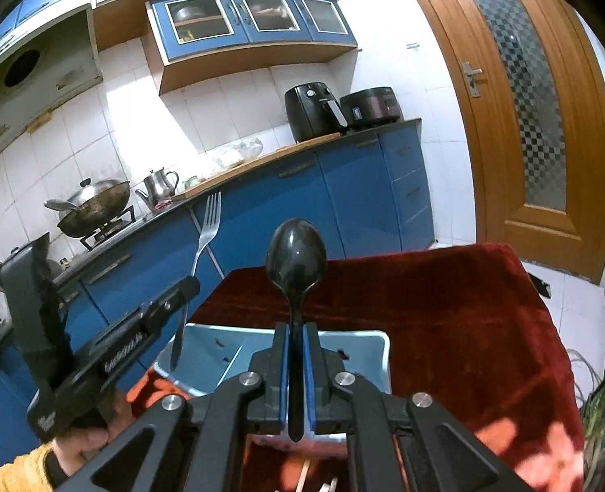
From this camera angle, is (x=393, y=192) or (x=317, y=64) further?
(x=317, y=64)

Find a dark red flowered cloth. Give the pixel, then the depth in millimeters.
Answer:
[458,305], 261 millimeters

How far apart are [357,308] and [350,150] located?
0.780 m

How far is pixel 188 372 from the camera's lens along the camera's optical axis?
0.691ft

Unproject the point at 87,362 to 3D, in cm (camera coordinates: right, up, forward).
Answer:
(-11.7, -6.0, 8.8)

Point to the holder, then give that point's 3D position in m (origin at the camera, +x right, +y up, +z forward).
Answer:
(359,347), at (0.038, -0.067, 0.156)

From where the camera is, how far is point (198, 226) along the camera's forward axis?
0.667 m

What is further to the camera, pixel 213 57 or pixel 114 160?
pixel 114 160

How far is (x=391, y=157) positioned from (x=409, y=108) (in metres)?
0.407

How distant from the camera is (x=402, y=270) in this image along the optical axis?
1.214 feet

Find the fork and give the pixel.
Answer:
(206, 231)

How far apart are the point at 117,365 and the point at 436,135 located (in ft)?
4.916

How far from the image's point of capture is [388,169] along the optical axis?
110.2cm

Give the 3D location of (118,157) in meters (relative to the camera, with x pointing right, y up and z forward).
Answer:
(-0.810, 0.416, 0.860)

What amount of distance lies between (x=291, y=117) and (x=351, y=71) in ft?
2.052

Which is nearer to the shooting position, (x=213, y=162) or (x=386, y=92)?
(x=213, y=162)

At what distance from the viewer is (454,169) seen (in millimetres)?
1168

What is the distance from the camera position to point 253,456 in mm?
174

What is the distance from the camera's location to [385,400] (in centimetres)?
6.7

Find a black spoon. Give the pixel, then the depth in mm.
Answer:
(296, 256), 120 mm

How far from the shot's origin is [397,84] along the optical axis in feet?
3.747
